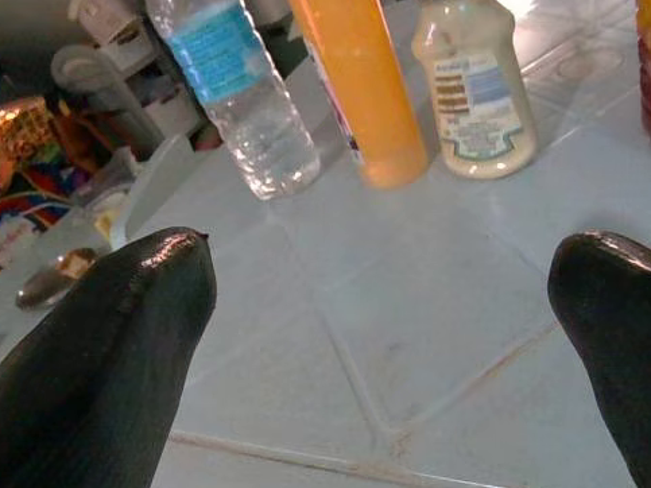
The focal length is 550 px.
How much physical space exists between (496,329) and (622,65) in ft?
0.88

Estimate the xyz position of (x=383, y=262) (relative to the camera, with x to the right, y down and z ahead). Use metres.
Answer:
(0.035, 0.011, 0.330)

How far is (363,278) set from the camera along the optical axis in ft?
1.07

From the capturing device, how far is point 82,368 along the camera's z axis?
63 mm

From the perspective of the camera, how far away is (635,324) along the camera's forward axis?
7.3cm

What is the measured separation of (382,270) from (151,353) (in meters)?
0.26

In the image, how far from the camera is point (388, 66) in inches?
13.47

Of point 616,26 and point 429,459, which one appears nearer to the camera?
point 429,459

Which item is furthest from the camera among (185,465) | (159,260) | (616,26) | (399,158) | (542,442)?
(616,26)

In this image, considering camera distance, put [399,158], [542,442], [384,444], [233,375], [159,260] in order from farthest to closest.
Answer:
1. [399,158]
2. [233,375]
3. [384,444]
4. [542,442]
5. [159,260]

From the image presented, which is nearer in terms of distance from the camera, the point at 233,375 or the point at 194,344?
the point at 194,344

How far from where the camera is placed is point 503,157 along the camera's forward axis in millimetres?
334

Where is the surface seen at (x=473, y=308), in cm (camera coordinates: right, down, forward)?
(7.4, 3.2, 27.1)

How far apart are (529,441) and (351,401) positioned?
0.08 meters

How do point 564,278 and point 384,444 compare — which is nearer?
point 564,278

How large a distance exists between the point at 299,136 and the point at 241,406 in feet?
0.73

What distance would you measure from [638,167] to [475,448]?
192 mm

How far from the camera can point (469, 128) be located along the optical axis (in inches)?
12.89

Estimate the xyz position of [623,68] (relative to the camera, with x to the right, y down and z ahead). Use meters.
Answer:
(0.223, -0.132, 0.391)

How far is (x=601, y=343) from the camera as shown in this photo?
0.266 feet

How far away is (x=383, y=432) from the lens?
23.9cm

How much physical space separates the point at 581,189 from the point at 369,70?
146mm

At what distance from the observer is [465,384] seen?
0.784 feet
